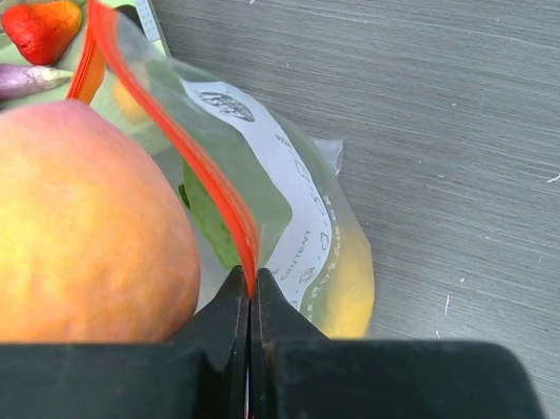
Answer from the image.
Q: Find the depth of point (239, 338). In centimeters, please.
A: approx. 8.4 centimetres
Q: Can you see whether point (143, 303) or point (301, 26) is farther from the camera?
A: point (301, 26)
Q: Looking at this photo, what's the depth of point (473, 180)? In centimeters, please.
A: approx. 36.3 centimetres
